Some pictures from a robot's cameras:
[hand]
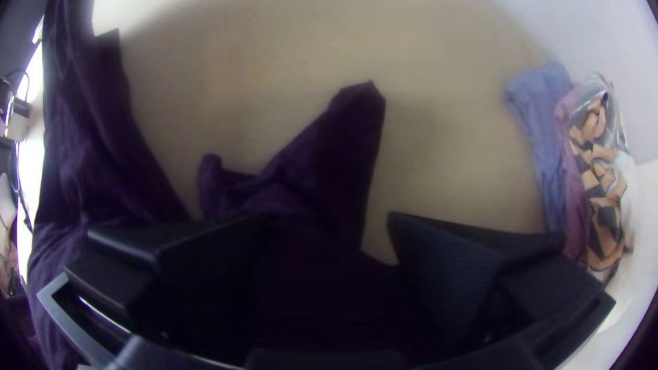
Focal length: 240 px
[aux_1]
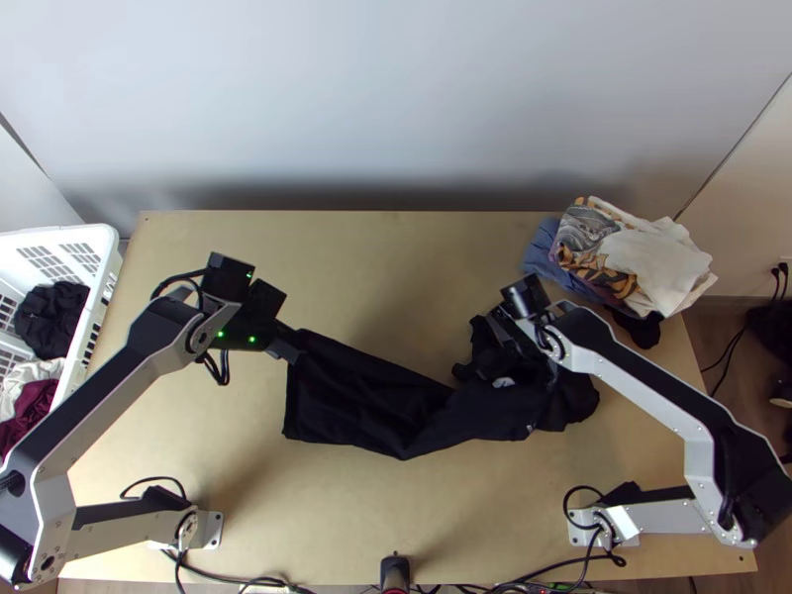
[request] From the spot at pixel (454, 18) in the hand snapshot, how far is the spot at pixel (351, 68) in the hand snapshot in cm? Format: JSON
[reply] {"value_cm": 15.4}
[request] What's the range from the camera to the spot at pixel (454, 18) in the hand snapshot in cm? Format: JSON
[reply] {"value_cm": 20.9}
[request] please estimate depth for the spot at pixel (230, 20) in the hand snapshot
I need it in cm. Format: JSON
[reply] {"value_cm": 18.4}
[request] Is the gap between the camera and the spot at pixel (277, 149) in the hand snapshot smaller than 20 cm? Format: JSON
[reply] {"value": true}
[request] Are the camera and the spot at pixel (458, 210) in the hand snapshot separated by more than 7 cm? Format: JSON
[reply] {"value": true}
